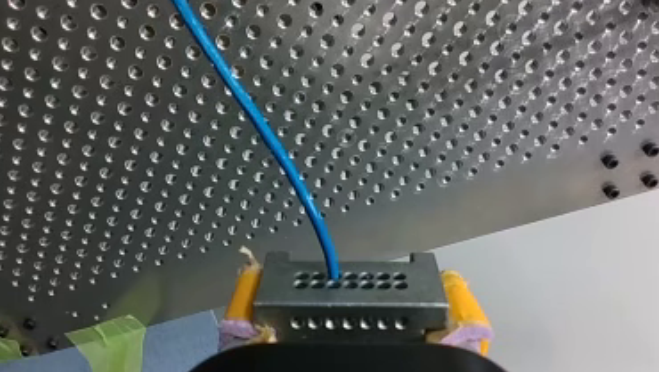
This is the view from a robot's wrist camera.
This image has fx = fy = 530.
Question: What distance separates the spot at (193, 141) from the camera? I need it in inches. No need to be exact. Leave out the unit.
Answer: 15

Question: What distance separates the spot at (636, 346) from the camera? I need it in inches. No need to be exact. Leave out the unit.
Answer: 27

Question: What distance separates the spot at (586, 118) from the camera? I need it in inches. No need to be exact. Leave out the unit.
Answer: 15

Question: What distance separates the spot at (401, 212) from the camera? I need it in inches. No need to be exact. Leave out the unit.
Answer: 17

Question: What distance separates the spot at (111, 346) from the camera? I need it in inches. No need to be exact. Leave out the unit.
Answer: 20

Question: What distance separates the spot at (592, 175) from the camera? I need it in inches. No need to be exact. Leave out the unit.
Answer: 16

